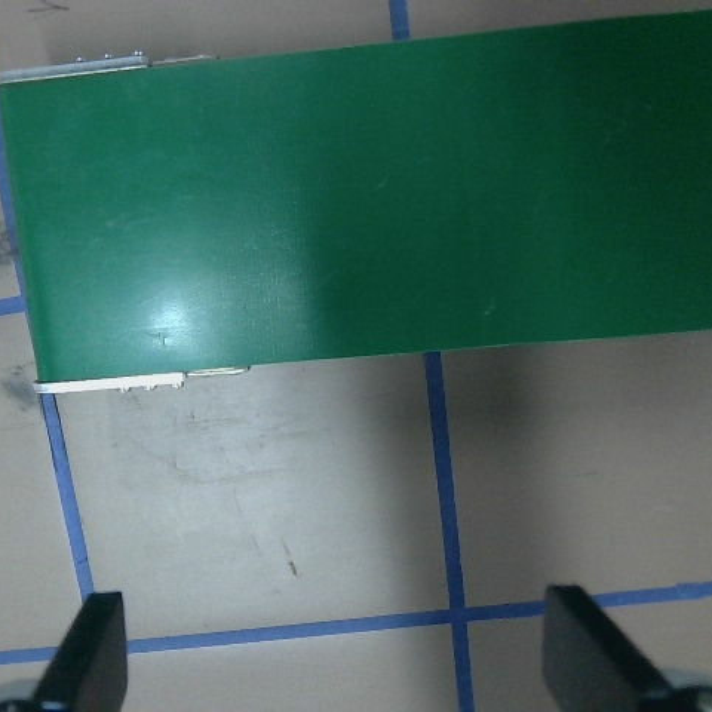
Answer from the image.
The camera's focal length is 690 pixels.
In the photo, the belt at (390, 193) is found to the right of the gripper.
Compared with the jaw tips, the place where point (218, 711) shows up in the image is lower.
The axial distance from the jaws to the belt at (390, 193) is 19.2 cm.
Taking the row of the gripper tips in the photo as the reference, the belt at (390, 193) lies above it.
